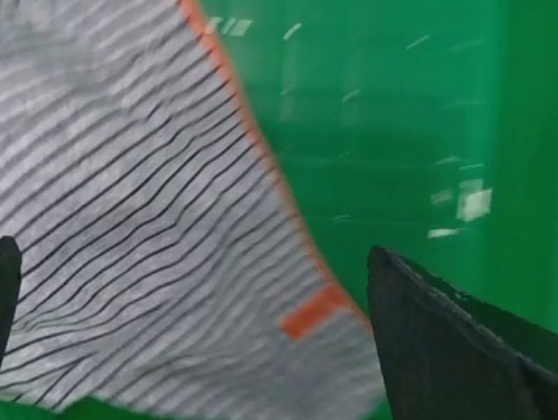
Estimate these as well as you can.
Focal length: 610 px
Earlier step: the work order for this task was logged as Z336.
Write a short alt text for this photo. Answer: A striped cloth with an orange edge lies on a shiny green surface, seen from a gripper's camera.
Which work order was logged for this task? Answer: Z336
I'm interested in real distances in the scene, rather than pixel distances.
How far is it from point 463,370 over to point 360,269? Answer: around 6.7 inches
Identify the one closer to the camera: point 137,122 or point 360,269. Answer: point 137,122
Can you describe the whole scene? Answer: A grey and white cloth with dark stripes and an orange border is spread over a glossy green surface that shows bright reflections. Dark gripper parts show at the left edge and the lower right, and the picture is a little blurry.
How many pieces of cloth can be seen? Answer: One
